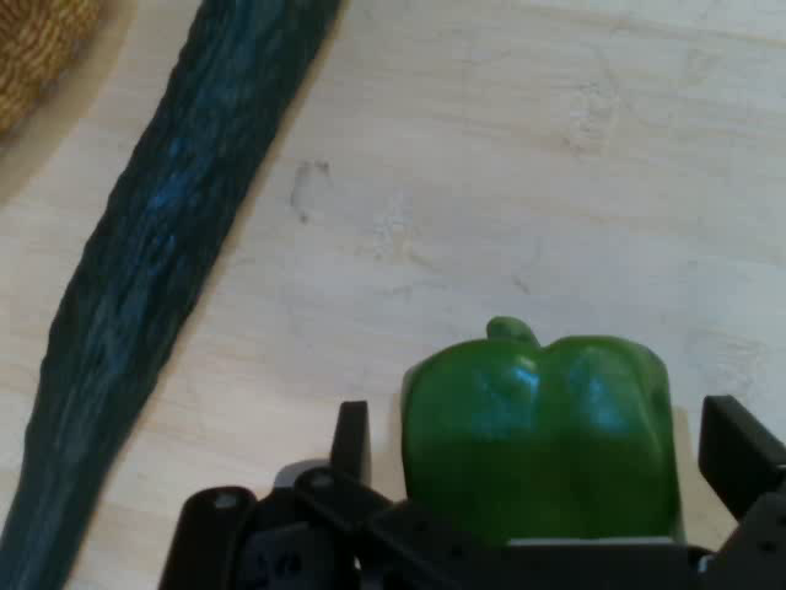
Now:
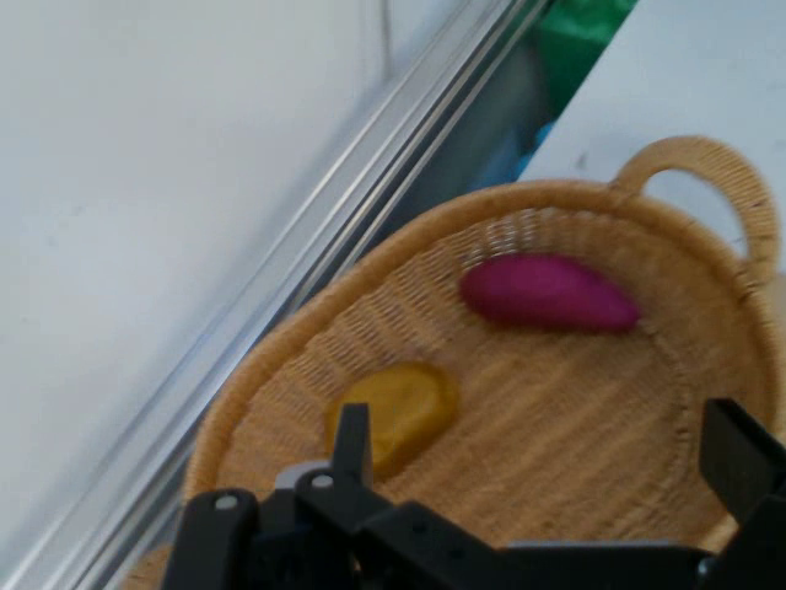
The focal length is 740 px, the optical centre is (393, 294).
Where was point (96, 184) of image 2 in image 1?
out of view
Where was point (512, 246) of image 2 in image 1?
out of view
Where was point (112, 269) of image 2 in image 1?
out of view
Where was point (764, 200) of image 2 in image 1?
out of view
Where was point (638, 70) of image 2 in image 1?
out of view
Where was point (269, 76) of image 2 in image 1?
out of view
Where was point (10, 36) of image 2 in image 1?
out of view
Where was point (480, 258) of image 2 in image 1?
out of view
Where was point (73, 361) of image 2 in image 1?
out of view
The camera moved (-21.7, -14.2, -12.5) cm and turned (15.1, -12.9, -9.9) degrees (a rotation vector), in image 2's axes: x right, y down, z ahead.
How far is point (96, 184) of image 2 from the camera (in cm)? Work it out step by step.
Match in image 1: out of view, so can't triangulate
Depth by eye: about 50.4 cm
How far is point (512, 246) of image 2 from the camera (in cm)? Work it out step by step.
Match in image 1: out of view, so can't triangulate
Depth by eye: about 52.4 cm
